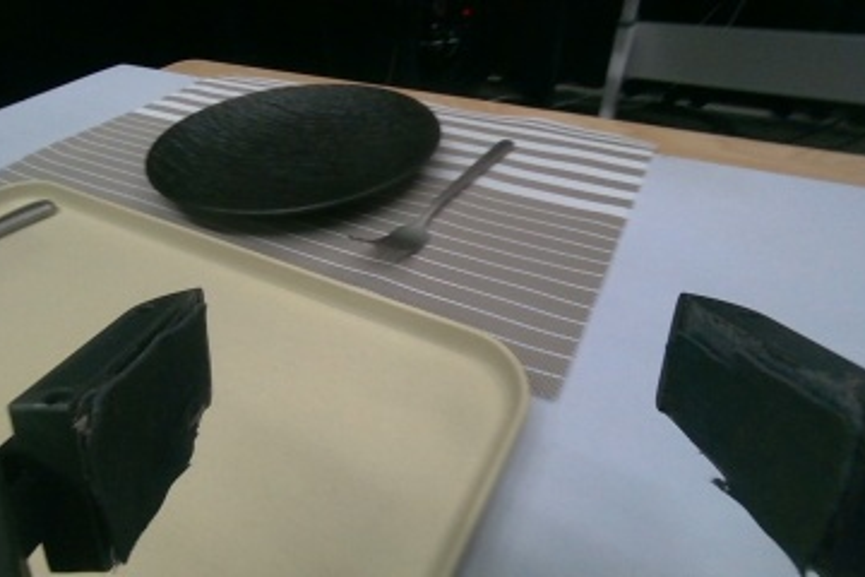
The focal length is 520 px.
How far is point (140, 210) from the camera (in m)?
0.351
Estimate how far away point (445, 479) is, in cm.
18.8
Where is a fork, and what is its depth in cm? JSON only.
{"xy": [402, 244], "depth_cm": 30.1}
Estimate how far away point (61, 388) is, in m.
0.062
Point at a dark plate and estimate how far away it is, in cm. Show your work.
Location: (294, 150)
Edge pixels: (146, 166), (438, 133)
Apparent size = sqrt((438 - 146)^2 + (166 - 133)^2) = 294 px
Actual size: about 19.9 cm
Depth = focal length * actual size / apparent size = 520 * 19.9 / 294 = 35.2 cm
